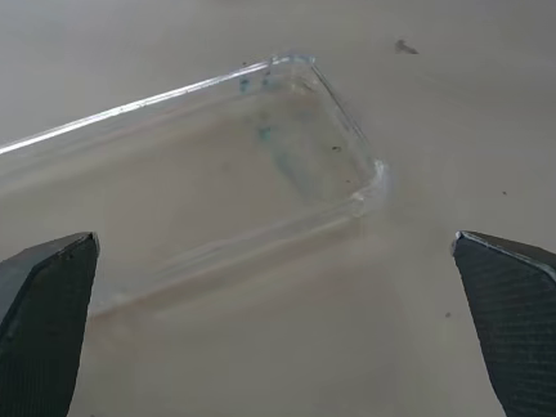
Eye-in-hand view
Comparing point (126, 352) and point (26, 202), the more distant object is point (26, 202).
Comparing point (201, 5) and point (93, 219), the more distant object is point (201, 5).
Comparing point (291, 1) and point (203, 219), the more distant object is point (291, 1).
